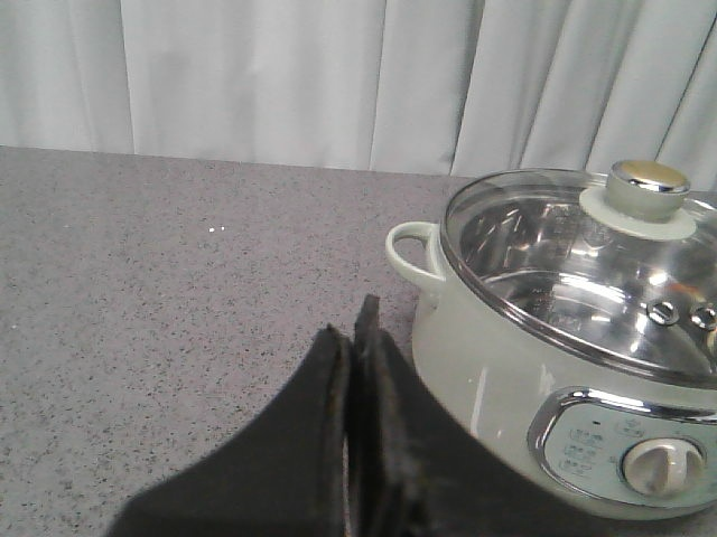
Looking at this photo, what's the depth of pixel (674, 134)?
750 mm
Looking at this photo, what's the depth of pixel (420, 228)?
408 mm
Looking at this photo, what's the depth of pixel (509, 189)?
447 mm
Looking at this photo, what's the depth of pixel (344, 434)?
96 mm
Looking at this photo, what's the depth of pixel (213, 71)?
691 mm
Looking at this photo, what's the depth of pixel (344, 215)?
660 mm
